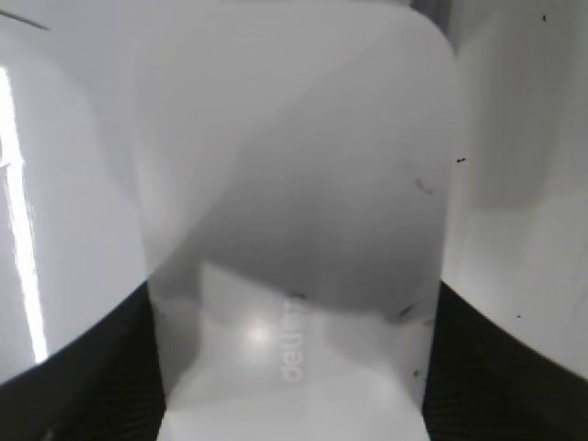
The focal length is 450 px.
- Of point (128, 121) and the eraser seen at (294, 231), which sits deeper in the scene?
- Point (128, 121)
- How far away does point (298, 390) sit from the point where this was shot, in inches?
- 4.1 in
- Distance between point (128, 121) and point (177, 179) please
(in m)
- 0.099 m
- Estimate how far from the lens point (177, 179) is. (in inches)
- 3.6 in
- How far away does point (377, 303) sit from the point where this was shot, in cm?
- 9.8 cm
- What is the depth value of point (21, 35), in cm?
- 16.7 cm
